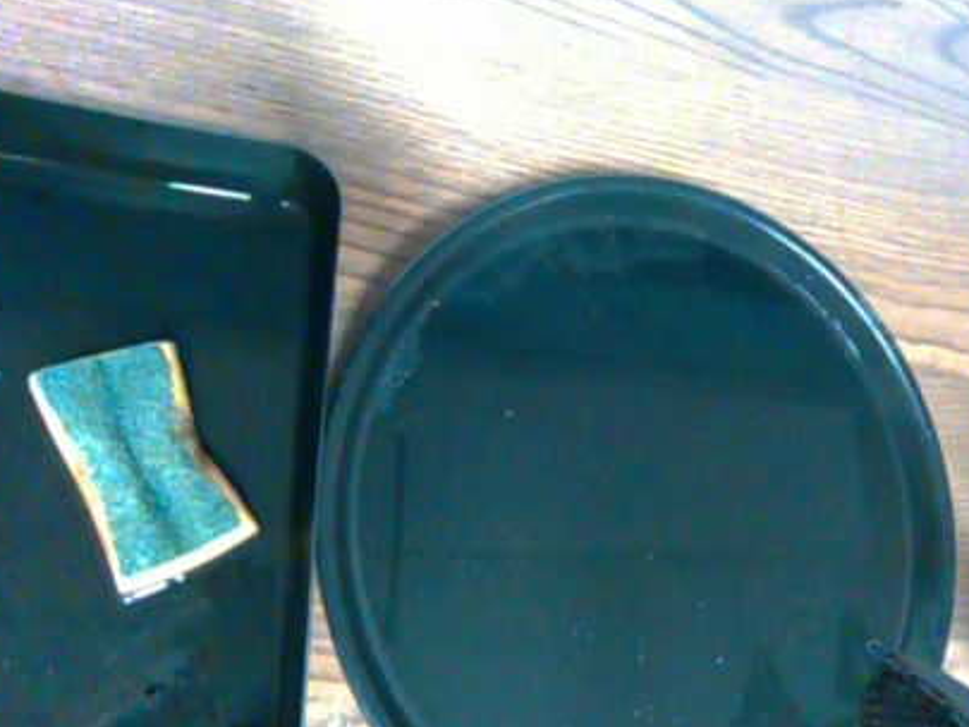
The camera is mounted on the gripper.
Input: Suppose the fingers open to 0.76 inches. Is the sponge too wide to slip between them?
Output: Yes
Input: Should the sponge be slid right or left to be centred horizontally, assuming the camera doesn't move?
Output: Right
